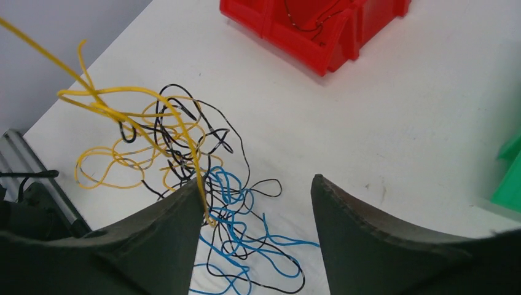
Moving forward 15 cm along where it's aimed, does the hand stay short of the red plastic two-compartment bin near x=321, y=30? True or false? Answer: true
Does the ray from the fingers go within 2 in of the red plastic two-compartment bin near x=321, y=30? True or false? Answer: false
